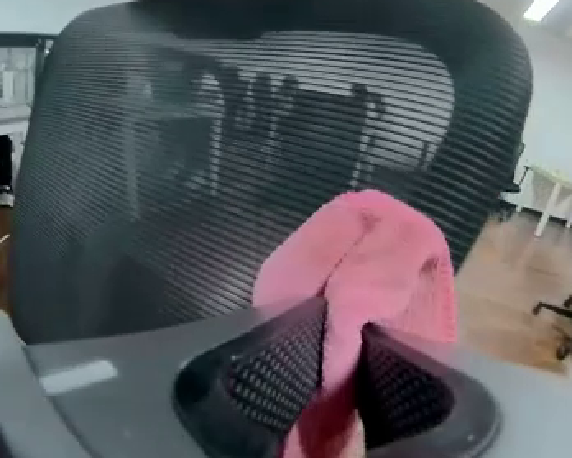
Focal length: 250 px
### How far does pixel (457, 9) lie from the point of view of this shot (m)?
0.084m

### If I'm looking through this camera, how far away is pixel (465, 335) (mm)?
981mm

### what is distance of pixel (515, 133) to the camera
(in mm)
83mm

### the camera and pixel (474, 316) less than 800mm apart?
no

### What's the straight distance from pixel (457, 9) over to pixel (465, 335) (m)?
1.345m

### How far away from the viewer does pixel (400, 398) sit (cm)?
7.4cm

